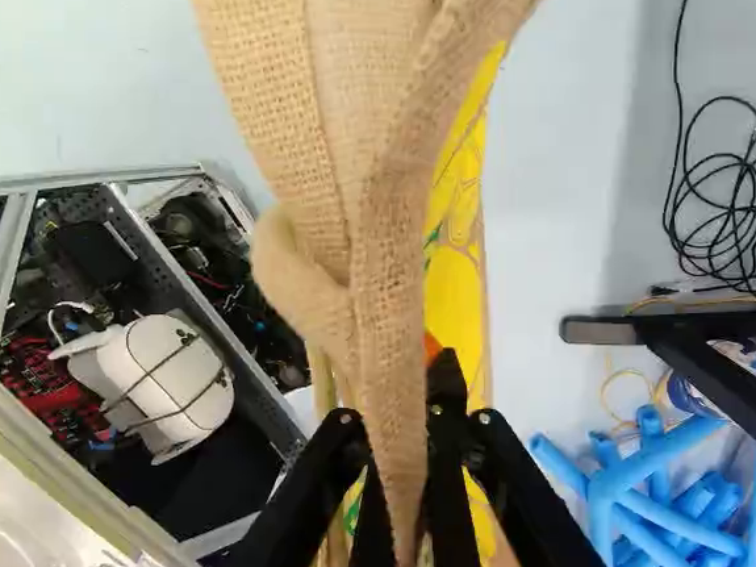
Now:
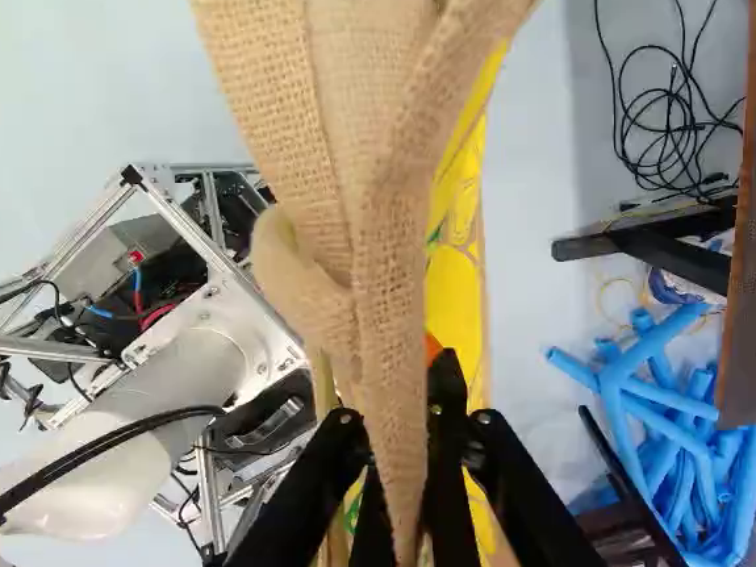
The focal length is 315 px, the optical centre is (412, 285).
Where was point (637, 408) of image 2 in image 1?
[623, 522]
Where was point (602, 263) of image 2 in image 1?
[617, 354]
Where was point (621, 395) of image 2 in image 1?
[611, 509]
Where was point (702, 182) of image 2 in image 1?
[754, 276]
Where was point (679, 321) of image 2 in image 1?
[691, 434]
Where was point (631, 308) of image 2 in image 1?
[640, 405]
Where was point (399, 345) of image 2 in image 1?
moved
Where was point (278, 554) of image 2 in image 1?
on the gripper
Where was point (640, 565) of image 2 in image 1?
out of view
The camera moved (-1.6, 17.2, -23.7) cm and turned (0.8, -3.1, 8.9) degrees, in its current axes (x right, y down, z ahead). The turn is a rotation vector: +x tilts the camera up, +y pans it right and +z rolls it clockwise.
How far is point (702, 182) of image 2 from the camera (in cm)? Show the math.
Match in image 1: (754, 276)
Lens distortion: too large to triangulate
Depth by eye ≈ 95.4 cm
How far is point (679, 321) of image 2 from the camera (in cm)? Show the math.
Match in image 1: (691, 434)
Lens distortion: too large to triangulate
Depth by eye ≈ 103.0 cm
